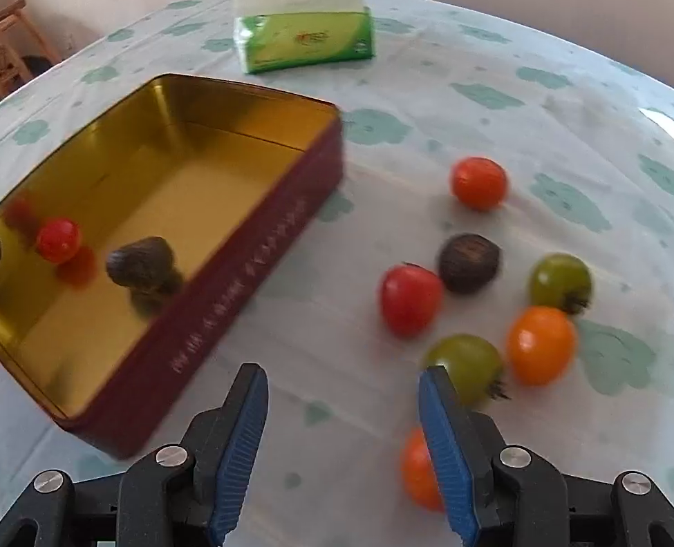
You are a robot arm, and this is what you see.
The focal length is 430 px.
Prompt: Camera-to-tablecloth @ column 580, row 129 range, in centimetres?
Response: 32.6

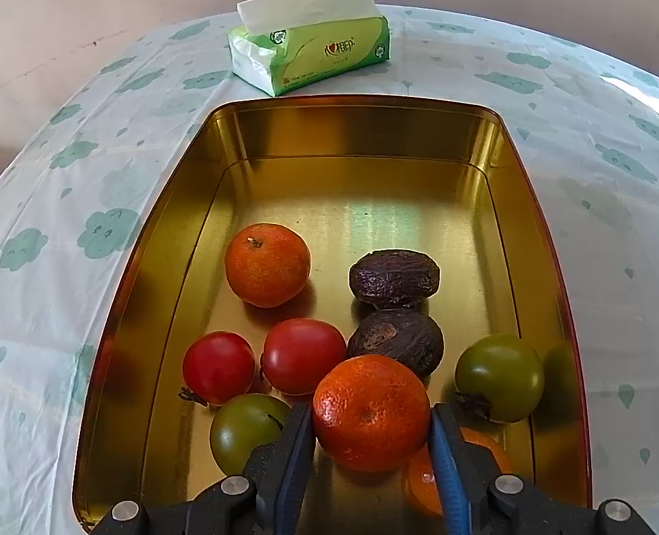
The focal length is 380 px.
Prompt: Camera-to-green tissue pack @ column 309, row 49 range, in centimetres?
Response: 29.2

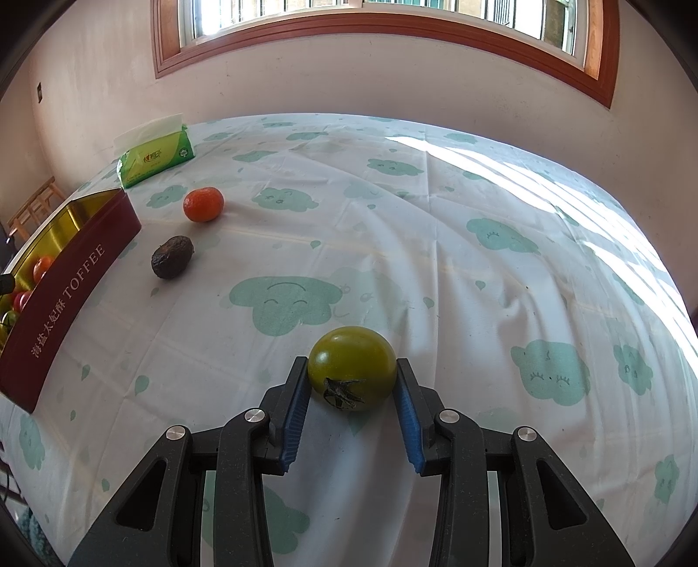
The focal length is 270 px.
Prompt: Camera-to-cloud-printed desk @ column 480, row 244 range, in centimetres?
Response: 19.3

